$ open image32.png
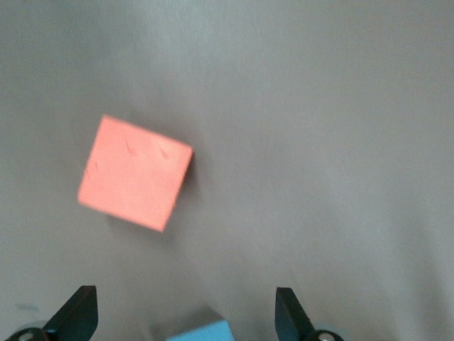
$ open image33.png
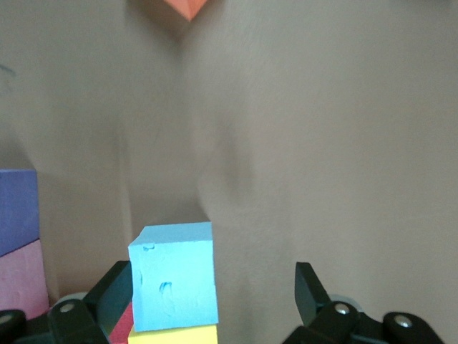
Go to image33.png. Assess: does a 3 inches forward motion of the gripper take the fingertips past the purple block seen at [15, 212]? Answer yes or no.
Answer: Yes
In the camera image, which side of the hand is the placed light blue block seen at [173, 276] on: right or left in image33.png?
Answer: Left
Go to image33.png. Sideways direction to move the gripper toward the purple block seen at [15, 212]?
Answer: Left
